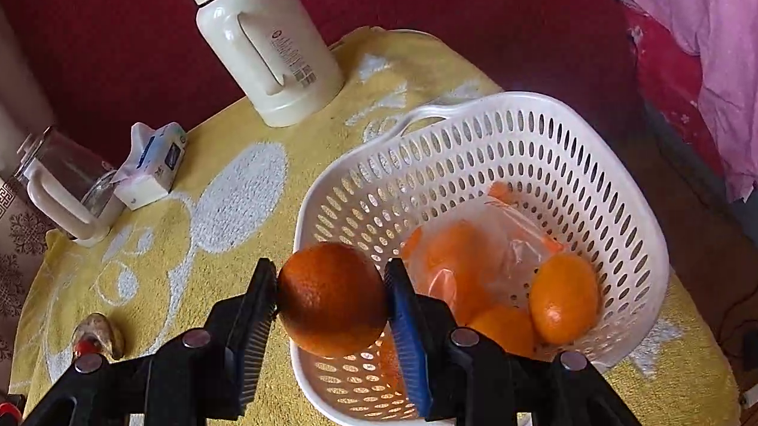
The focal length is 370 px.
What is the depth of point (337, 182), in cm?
22.6
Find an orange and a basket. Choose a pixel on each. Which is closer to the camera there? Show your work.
Orange: at (332, 299), depth ≈ 10.0 cm
Basket: at (532, 143), depth ≈ 19.7 cm
Depths: 10.0 < 19.7
Answer: orange
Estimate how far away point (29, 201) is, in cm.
77.5
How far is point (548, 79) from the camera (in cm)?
87.5
